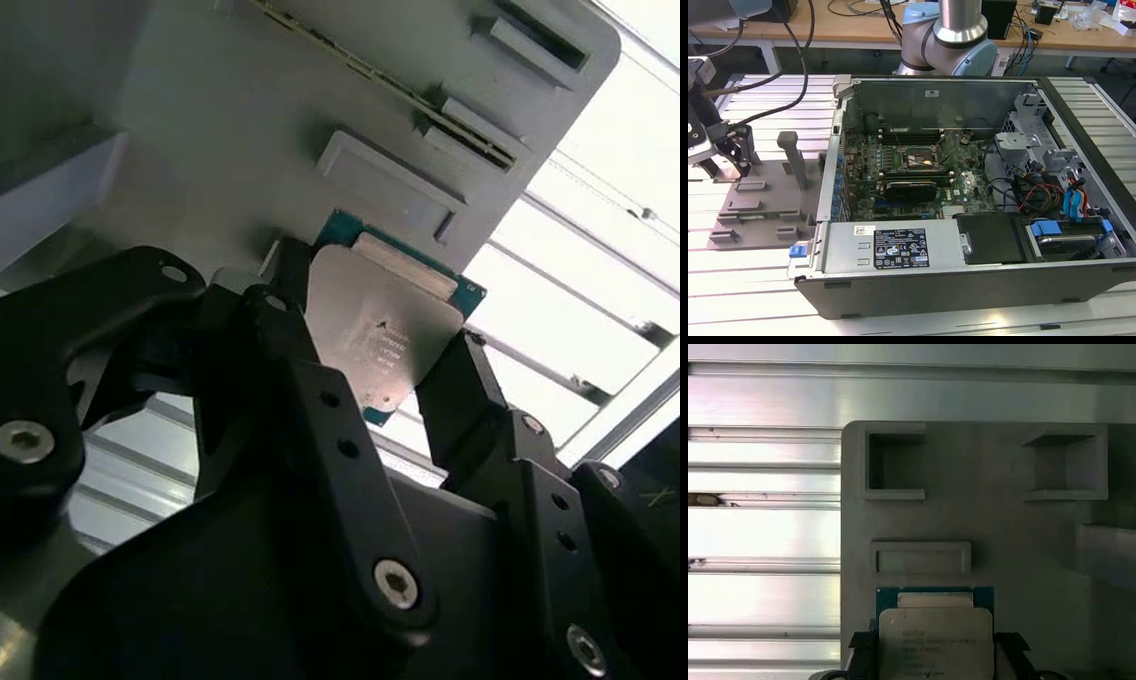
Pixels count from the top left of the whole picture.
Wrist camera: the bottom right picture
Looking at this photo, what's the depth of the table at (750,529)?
Roughly 0.241 metres
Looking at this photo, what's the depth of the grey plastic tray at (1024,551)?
Roughly 0.239 metres
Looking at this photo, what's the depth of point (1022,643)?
Roughly 0.140 metres
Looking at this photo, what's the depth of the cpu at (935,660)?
Roughly 0.146 metres
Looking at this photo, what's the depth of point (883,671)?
Roughly 0.146 metres
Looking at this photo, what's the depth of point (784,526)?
Roughly 0.241 metres
